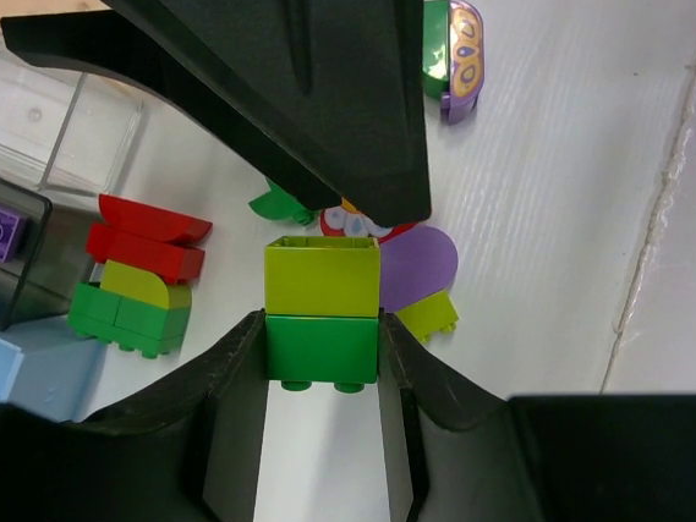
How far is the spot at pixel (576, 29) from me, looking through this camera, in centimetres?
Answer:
29.1 cm.
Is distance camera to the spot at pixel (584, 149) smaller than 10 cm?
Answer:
Nope.
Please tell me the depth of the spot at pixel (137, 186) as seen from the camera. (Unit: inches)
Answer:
12.7 in.
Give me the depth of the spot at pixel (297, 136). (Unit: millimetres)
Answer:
91 mm.
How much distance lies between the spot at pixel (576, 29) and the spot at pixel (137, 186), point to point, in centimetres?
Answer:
29.9 cm.
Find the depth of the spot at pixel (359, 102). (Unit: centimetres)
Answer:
9.2 cm.
